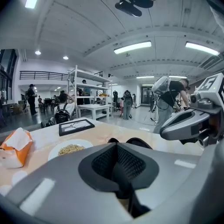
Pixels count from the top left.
Work out whether pixel (141, 123) or pixel (129, 64) is the more distant one. Use a full sentence.

In terms of distance to the camera, between pixel (141, 123) and pixel (129, 64) the larger belongs to pixel (129, 64).

depth from camera for pixel (77, 93)
(in feet) Round it. Use a full sentence.

From where the picture was taken, pixel (77, 93) is about 7 ft away.

please estimate depth for pixel (124, 53)
(in feet) Round it. Use a full sentence.

Pixel (124, 53) lies at roughly 7 ft from the camera.

Which sits further from the lens, pixel (145, 118) or pixel (105, 126)? Use a full sentence.

Between pixel (145, 118) and pixel (105, 126), the one that lies farther from the camera is pixel (145, 118).

